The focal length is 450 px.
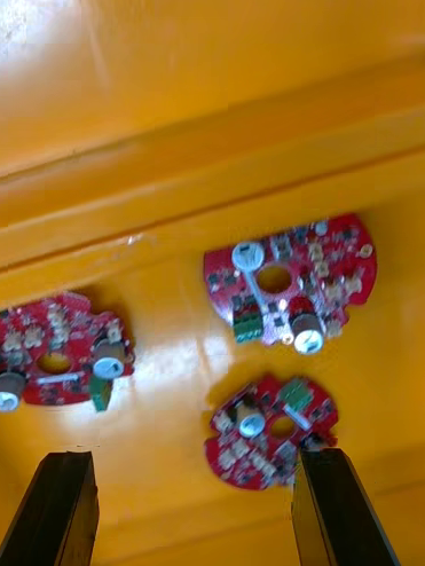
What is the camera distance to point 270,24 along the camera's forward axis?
0.623ft

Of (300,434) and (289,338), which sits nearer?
(289,338)

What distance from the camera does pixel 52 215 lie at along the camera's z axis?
0.156 meters

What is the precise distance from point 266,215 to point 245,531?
0.948 feet

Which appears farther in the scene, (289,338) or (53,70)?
(289,338)

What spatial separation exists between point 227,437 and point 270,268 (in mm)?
117

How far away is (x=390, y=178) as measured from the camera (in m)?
0.163

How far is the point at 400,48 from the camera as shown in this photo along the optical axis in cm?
20.1

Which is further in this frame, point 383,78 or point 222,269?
point 222,269

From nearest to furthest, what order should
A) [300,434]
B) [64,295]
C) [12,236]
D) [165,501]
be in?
1. [12,236]
2. [64,295]
3. [300,434]
4. [165,501]

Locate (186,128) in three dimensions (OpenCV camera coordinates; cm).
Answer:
(-1.2, -7.1, 20.3)

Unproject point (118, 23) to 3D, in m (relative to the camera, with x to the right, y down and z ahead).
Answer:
(-0.040, -0.111, 0.183)

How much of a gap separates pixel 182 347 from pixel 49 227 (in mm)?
133

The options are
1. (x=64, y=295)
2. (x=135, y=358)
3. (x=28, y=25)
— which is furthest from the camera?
(x=135, y=358)

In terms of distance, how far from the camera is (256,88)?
20.2cm

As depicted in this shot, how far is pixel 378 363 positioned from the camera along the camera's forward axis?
29.4cm

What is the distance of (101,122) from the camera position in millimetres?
202

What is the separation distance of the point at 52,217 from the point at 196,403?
176 mm

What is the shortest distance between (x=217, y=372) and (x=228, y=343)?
23mm

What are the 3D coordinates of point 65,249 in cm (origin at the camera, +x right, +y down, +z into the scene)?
(-5.4, -1.2, 16.3)

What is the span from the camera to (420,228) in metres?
0.249

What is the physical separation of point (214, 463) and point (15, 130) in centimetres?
23.1

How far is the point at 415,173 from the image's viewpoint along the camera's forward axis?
0.163 metres
